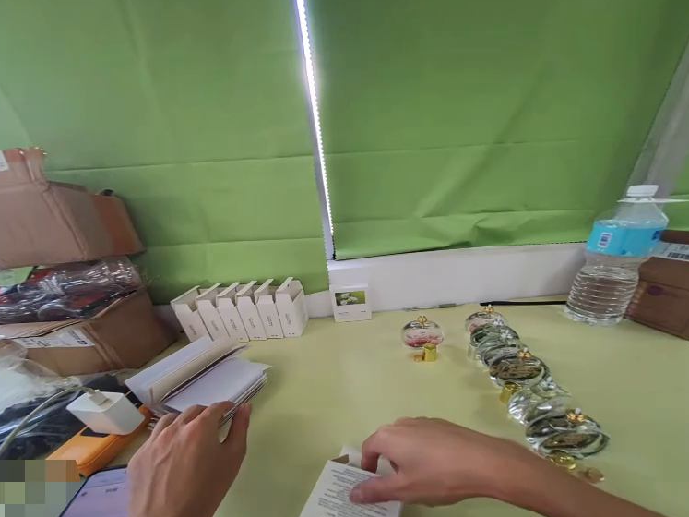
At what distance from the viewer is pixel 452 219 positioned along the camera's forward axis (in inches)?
26.31

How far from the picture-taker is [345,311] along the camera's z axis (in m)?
0.59

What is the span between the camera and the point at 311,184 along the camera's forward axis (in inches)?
20.86

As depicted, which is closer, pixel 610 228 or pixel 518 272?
pixel 610 228

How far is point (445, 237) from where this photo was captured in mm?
659

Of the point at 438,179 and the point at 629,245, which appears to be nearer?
the point at 629,245

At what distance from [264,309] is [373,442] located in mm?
355

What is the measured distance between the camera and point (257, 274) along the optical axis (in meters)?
0.58

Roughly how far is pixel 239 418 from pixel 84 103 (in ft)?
2.22

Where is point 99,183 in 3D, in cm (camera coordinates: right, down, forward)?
(-44.9, -18.0, 56.3)

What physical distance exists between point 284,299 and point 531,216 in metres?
0.61

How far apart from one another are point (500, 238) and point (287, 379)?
2.020 feet

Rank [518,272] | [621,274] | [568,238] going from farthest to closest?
[568,238]
[518,272]
[621,274]

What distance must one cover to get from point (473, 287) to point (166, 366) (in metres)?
0.58

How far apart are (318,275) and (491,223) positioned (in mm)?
432

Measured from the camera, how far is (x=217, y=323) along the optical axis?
53.7 centimetres

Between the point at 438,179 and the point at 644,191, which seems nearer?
the point at 644,191

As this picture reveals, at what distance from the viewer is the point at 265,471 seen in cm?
29.1

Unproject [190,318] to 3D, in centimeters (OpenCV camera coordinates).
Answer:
(-28.0, 14.6, 52.3)

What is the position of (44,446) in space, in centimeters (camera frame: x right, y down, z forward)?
(-37.1, 30.7, 34.4)

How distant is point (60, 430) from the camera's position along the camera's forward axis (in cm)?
35.9

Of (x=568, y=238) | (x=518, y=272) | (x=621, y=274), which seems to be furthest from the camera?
(x=568, y=238)

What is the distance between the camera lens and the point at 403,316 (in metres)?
0.60
